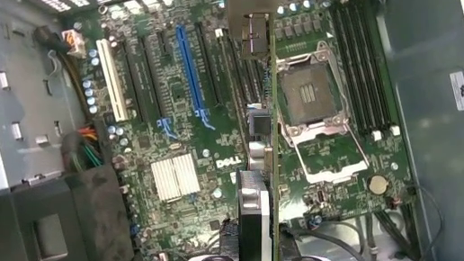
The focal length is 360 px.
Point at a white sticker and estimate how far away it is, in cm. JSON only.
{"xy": [458, 78], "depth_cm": 27.0}
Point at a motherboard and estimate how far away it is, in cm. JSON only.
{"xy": [172, 88], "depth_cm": 37.8}
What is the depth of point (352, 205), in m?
0.385
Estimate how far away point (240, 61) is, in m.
0.377
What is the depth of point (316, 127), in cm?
37.5
